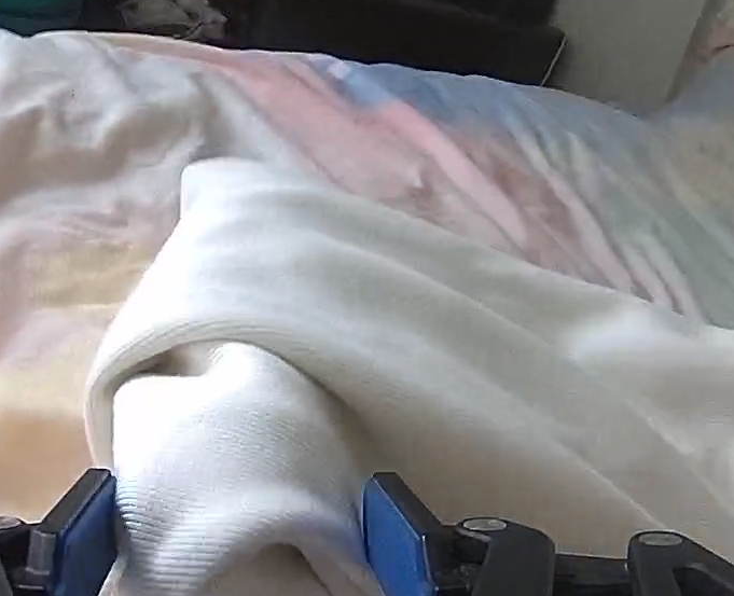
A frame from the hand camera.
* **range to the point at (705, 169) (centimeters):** 73.2
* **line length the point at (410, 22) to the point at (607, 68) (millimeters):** 478
